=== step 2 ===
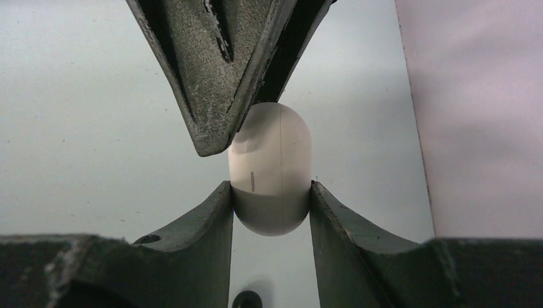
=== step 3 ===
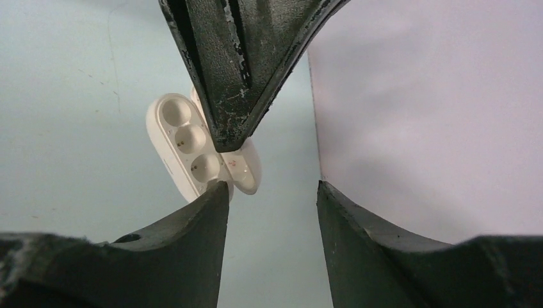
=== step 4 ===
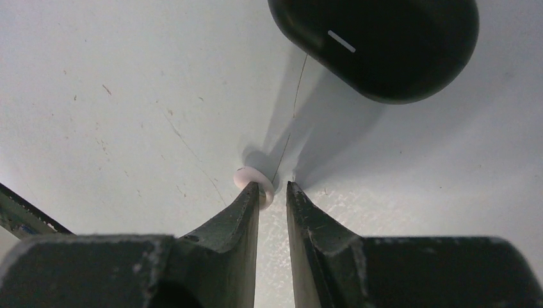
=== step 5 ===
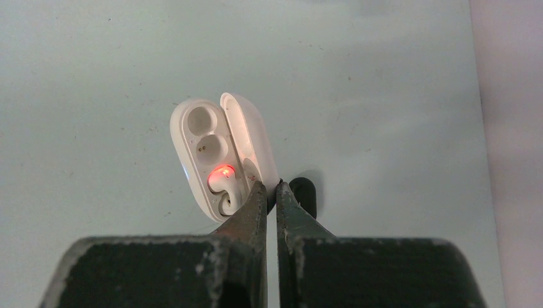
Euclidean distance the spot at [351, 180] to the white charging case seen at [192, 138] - 302 millimeters
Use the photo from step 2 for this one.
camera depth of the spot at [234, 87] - 91 millimeters
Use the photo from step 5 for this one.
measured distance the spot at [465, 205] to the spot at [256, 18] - 446 millimeters
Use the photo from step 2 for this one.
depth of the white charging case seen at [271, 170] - 124 millimeters
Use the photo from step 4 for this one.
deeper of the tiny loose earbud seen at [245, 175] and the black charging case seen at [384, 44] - the tiny loose earbud
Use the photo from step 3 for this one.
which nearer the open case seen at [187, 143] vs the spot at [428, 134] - the open case seen at [187, 143]
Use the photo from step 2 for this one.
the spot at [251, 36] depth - 85 millimeters
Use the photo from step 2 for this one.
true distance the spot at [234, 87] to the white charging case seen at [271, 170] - 46 millimeters
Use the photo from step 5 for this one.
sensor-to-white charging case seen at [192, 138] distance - 133 millimeters
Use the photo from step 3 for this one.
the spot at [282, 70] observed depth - 114 millimeters
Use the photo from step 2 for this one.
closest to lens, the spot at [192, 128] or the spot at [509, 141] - the spot at [192, 128]
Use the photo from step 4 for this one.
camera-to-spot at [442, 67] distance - 77 millimeters
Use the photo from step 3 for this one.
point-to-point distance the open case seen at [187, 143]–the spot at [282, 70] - 55 millimeters
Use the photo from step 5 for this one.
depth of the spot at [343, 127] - 384 millimeters
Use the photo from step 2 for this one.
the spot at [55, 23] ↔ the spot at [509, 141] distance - 601 millimeters
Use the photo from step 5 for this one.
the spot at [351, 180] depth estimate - 391 millimeters
